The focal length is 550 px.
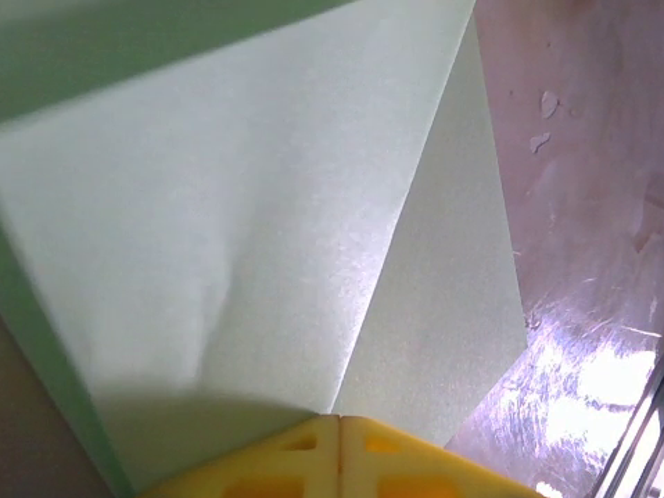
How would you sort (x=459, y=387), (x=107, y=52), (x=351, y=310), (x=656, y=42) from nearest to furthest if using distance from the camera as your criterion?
(x=107, y=52) → (x=351, y=310) → (x=459, y=387) → (x=656, y=42)

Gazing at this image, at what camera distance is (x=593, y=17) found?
149mm

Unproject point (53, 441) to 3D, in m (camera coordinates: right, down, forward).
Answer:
(-0.033, 0.023, 0.064)

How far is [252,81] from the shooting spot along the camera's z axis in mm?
74

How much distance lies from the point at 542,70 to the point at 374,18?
0.063 metres

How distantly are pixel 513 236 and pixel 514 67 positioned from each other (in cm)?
4.0

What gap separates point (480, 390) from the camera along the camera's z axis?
0.434 feet

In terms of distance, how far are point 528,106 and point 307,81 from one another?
7.2cm

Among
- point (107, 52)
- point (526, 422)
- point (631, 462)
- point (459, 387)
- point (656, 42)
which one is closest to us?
point (107, 52)

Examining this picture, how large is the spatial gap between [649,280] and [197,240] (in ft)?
0.667

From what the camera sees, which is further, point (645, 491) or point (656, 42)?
point (645, 491)

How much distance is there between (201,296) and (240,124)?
0.077ft

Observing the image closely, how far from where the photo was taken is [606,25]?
6.08 inches

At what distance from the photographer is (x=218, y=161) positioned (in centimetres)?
7.2

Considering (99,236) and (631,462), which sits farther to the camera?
(631,462)

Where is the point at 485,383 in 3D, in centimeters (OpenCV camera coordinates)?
(3.8, 3.3, 13.4)

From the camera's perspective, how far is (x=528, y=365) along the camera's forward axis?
0.149 m

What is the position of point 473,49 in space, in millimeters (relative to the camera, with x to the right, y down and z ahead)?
(29, -41, 111)

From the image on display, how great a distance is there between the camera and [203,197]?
7.1 cm

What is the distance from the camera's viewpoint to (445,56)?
102 mm

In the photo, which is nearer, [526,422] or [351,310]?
[351,310]

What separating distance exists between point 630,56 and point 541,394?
109mm

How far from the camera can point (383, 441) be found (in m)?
0.082
